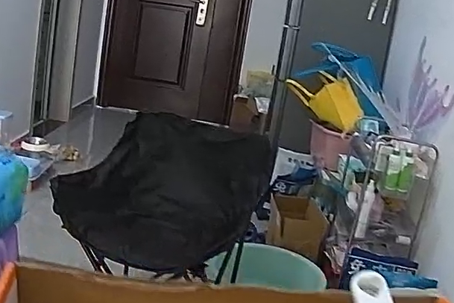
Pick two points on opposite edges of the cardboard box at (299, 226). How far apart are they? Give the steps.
Physical size ≈ 22.5 cm
Endpoints: (271, 217), (325, 234)
Apparent size = sqrt((325 - 271)^2 + (234 - 217)^2) = 57 px
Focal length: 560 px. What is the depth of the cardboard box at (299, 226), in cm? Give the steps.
Distance = focal length * physical size / apparent size = 560 * 22.5 / 57 = 221.1 cm
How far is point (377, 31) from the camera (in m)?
2.688
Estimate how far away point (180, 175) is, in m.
1.644
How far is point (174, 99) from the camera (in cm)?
463.6
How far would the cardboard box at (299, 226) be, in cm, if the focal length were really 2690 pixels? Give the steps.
Distance = focal length * physical size / apparent size = 2690 * 22.5 / 57 = 1061.8 cm
